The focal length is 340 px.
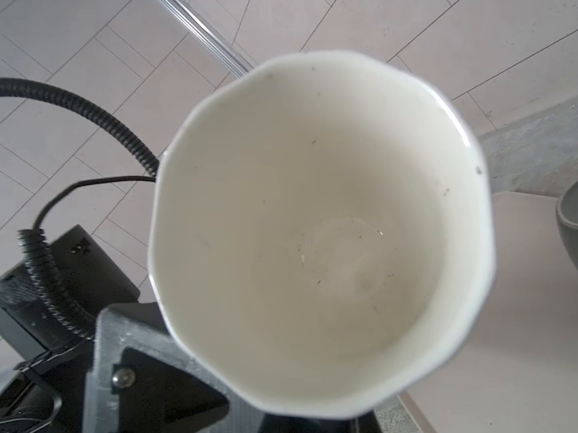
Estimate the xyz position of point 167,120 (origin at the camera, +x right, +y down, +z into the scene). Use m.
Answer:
(-0.268, -0.200, 0.799)

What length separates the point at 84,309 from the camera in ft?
0.695

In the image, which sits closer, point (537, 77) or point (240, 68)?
point (537, 77)

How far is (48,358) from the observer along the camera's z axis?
0.228 m

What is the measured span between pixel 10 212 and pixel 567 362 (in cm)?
87.0

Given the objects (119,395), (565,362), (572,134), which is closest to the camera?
(119,395)

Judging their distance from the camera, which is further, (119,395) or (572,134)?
(572,134)

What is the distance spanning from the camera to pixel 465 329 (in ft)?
0.193

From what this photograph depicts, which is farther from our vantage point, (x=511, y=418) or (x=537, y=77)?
(x=537, y=77)

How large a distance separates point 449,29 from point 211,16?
53.7 cm

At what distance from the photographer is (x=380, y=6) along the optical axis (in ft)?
1.750

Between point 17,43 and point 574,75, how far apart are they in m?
0.969

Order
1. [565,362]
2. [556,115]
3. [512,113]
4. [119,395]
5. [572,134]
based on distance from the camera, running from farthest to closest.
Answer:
1. [512,113]
2. [556,115]
3. [572,134]
4. [565,362]
5. [119,395]

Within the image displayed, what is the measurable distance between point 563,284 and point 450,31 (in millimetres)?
378

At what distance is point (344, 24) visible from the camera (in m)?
0.598

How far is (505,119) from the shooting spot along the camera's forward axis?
0.548m

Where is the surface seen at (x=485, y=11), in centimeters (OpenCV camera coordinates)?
(27.4, -26.4, 44.8)

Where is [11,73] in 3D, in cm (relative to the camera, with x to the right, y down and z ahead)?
(-52.7, -25.9, 71.1)

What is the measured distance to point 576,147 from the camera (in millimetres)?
383

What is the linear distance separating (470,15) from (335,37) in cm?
24.4

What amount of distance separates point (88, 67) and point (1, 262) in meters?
0.393

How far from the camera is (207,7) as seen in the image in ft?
2.557

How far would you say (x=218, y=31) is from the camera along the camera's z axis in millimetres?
819
